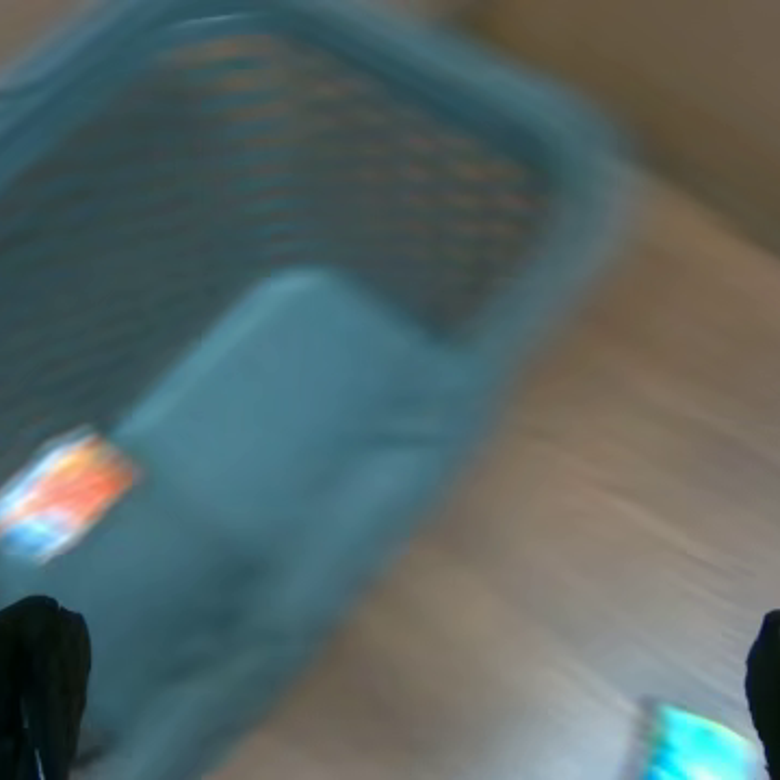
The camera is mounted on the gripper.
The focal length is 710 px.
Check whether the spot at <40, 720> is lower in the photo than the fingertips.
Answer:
Yes.
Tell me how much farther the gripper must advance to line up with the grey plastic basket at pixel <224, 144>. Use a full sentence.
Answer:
The forward offset of the grey plastic basket at pixel <224, 144> from the gripper's fingertips along the gripper's pointing direction is 419 mm.
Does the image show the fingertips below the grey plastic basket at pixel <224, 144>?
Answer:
Yes.
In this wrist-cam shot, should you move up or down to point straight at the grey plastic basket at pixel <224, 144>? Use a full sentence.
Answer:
Per the wrist feed, pointing the jaws at the grey plastic basket at pixel <224, 144> needs a move up.
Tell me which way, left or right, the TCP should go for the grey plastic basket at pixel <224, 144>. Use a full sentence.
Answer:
The grey plastic basket at pixel <224, 144> is positioned to the gripper's left.
